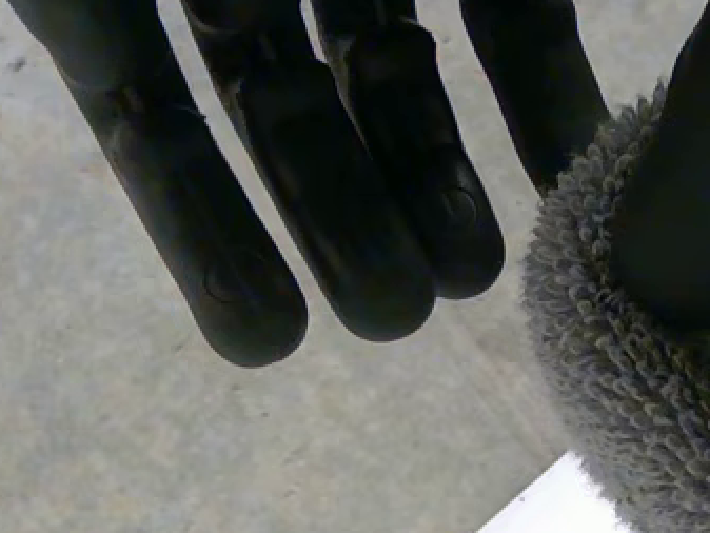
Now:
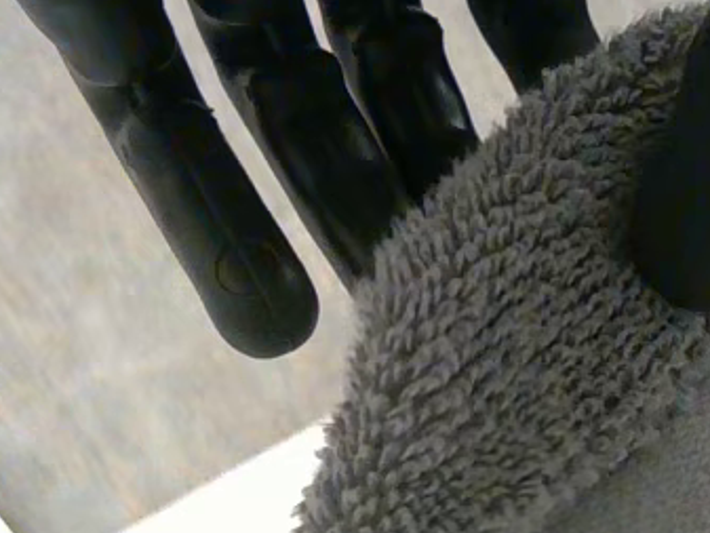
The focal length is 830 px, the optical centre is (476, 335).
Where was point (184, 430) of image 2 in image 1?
out of view
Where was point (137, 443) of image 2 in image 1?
out of view
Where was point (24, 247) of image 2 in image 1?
out of view
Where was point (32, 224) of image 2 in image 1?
out of view
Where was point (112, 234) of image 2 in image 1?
out of view
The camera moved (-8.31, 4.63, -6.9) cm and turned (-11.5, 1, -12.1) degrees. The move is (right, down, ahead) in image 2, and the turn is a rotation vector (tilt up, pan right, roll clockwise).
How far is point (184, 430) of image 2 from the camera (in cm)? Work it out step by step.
Match in image 1: out of view, so can't triangulate
Estimated depth ≈ 71.0 cm
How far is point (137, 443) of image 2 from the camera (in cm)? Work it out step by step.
Match in image 1: out of view, so can't triangulate
Estimated depth ≈ 70.3 cm
